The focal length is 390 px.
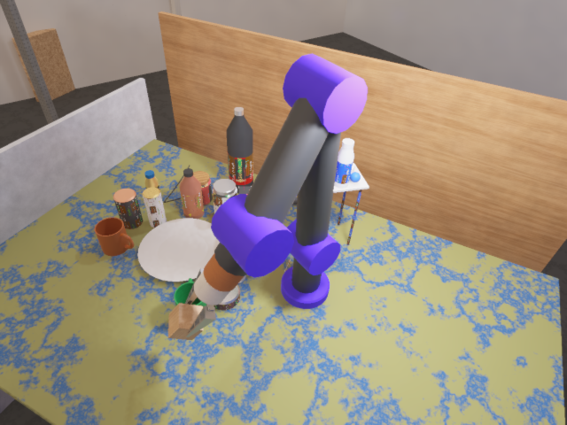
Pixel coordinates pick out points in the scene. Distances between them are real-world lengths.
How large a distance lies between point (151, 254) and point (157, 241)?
0.184 ft

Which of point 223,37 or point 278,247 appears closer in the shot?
point 278,247

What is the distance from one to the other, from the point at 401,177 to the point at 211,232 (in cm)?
70.5

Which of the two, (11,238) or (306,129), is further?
(11,238)

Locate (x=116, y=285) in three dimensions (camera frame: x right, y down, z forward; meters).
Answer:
(-0.467, 0.204, 1.094)

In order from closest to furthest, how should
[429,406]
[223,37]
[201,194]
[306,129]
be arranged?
[306,129]
[429,406]
[201,194]
[223,37]

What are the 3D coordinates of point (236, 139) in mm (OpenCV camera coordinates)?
(-153, -236, 1264)

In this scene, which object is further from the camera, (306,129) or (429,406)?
(429,406)

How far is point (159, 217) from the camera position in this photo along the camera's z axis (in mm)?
1237

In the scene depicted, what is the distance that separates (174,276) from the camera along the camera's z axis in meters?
1.109

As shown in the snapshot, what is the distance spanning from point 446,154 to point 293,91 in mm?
790

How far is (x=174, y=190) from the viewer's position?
1.411 metres

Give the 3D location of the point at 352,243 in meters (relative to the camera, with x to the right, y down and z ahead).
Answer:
(0.221, 0.098, 1.260)

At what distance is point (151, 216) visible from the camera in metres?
1.228

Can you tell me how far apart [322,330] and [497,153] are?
769mm

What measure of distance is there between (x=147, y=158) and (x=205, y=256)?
1.924ft

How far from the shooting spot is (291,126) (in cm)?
67.1

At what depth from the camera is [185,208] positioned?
50.23 inches

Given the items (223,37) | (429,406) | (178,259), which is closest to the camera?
(429,406)

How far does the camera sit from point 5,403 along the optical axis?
1.411 metres

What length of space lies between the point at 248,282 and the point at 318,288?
202 mm

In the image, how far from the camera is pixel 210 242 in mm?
1223

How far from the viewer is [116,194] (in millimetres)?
1195
